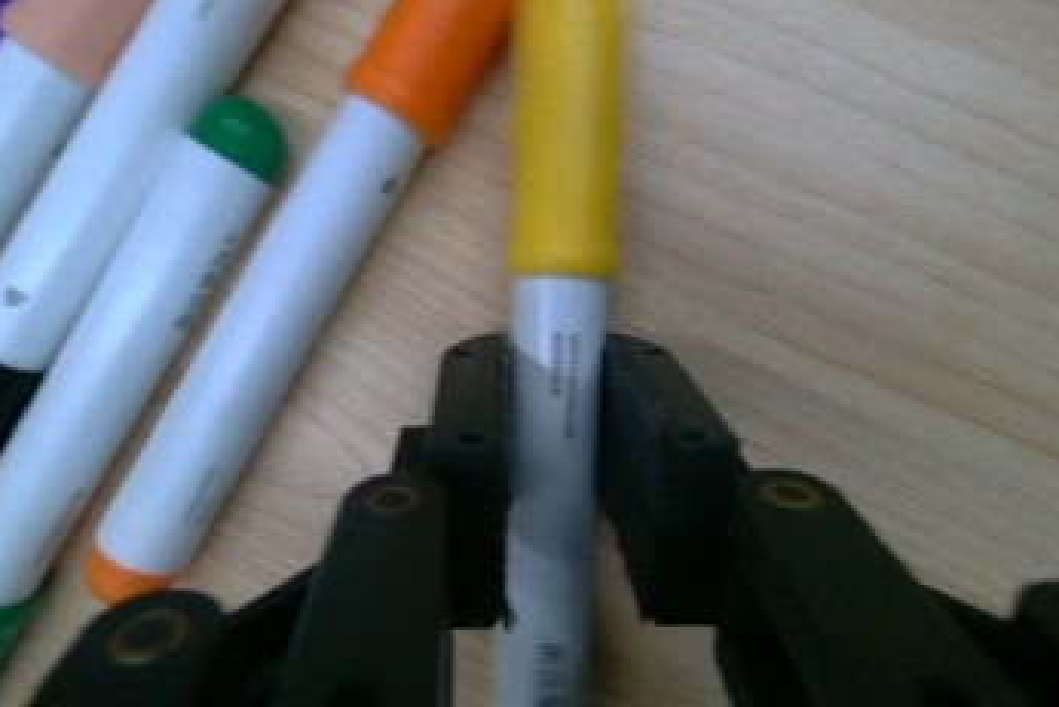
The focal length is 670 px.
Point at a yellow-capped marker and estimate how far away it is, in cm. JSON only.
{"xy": [570, 7], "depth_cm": 9.5}
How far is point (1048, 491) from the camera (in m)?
0.11
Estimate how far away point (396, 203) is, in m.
0.11
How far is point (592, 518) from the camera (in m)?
0.09
